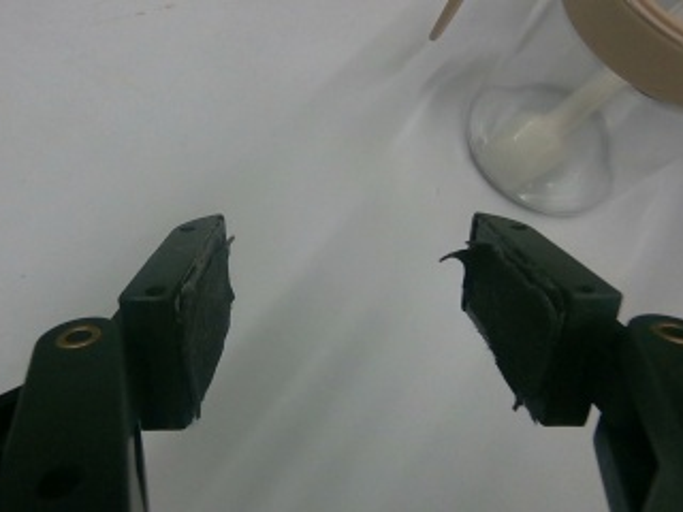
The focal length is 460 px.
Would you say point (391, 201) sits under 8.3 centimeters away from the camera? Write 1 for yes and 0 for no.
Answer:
0
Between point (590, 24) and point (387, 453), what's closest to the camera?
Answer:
Point (590, 24).
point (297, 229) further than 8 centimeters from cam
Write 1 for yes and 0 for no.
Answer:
1
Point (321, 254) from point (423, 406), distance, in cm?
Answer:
7.1 centimeters.
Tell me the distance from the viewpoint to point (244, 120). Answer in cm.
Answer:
20.7 centimeters.
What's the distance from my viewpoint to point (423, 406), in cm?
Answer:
17.6 centimeters.
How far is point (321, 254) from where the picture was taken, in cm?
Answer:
19.1 centimeters.
